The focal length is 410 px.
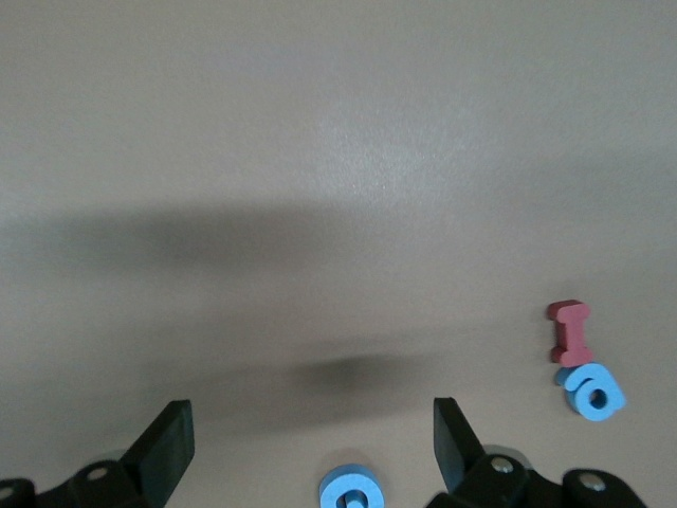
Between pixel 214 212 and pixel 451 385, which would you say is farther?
pixel 451 385

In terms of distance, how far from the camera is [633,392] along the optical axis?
0.721ft

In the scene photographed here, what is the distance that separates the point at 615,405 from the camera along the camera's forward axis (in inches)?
8.27

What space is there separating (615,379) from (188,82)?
26.2cm

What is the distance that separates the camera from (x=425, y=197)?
0.20 metres

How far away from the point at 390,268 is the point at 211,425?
0.389ft

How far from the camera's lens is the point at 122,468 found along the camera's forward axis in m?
0.11

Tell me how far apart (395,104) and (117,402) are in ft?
0.64

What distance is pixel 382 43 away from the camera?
0.613 feet

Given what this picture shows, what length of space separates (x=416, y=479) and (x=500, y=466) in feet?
0.43

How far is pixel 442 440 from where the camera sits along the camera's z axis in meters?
0.14

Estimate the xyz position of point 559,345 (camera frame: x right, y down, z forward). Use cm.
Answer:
(11.4, 4.7, 21.1)

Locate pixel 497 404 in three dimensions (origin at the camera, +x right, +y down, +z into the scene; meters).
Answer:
(0.082, 0.078, 0.214)

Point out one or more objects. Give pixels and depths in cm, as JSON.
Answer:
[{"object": "blue letter", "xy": [351, 492], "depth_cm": 21.1}]

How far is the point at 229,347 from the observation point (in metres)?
0.20

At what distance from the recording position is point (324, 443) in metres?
0.21

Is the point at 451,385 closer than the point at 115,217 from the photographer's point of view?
No
